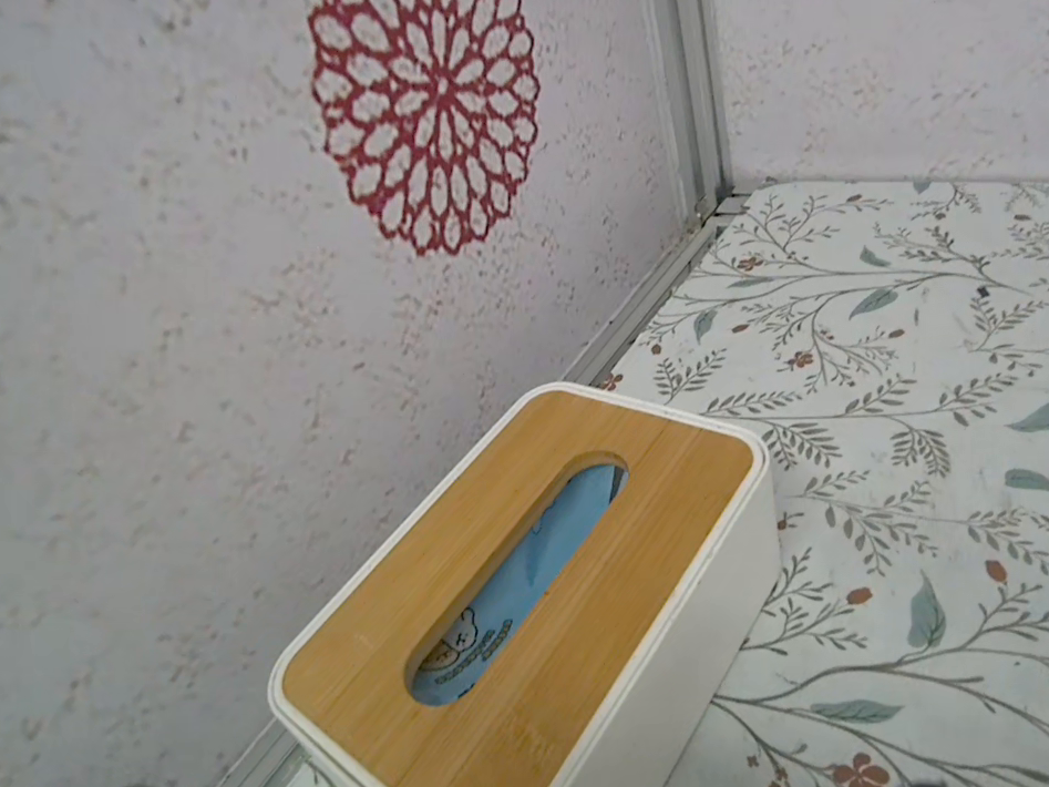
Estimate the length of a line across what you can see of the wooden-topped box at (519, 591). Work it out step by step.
True span ~ 13.3 cm
Opposite edges: (423, 502), (684, 744)
Span in the image = sqrt((684 - 423)**2 + (744 - 502)**2) = 356 px
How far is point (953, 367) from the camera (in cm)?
36.9
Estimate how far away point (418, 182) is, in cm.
41.1
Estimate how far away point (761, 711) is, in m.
0.270
